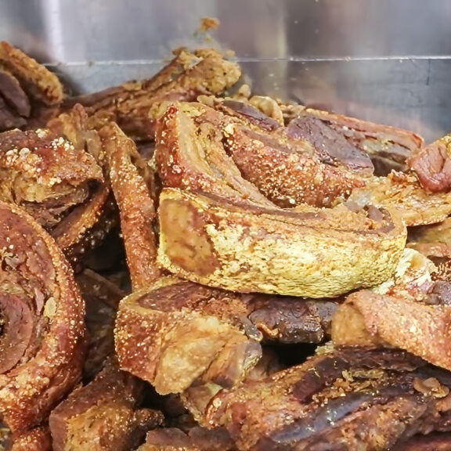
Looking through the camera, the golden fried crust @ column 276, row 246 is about 49.2 cm away.
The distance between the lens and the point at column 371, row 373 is 49.1 cm.
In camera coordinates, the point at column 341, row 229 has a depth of 50.7 cm.
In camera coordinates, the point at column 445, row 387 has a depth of 48.2 cm.
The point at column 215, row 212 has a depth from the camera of 49.4 cm.
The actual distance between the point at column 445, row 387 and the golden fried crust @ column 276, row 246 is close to 10.6 cm.
